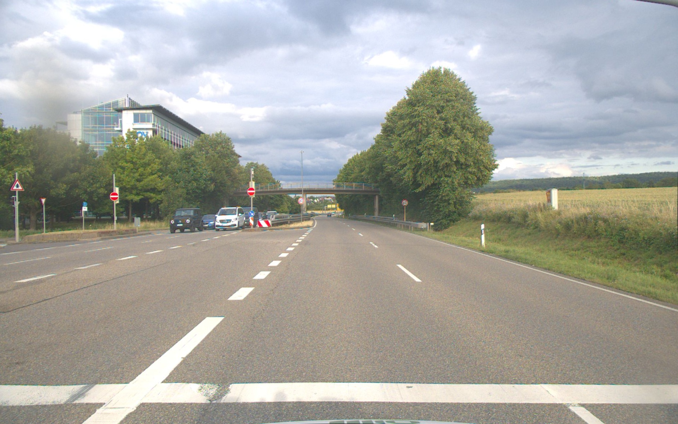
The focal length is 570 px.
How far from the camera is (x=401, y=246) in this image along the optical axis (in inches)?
1004

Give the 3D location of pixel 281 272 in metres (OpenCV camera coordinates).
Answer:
(-1.57, 1.52, 14.12)

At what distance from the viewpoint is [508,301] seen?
9885mm

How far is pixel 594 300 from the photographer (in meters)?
10.00

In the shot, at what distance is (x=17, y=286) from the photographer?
12.1 metres

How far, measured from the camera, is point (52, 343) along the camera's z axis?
6588mm

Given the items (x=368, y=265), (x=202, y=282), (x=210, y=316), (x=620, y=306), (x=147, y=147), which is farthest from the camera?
(x=147, y=147)

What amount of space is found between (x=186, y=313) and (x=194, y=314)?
158 millimetres

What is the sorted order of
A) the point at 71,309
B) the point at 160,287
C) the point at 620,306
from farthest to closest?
the point at 160,287 → the point at 620,306 → the point at 71,309

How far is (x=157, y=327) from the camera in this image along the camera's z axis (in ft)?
24.5

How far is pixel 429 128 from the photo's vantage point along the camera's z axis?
154ft

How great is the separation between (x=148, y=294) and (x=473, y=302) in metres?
5.85

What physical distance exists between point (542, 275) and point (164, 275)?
9204 millimetres

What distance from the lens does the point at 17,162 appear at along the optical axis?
5053cm

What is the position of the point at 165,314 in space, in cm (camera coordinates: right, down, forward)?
(-264, 148, 838)

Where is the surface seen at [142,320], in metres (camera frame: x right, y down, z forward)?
(-2.84, 1.50, 8.02)

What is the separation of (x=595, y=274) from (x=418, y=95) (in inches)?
1386

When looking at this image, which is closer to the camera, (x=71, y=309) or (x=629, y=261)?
(x=71, y=309)

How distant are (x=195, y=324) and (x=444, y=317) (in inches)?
140

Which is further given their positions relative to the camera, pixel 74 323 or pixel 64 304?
pixel 64 304

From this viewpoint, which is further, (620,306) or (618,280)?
(618,280)

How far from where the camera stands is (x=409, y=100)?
48.3 metres

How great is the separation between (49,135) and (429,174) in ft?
124
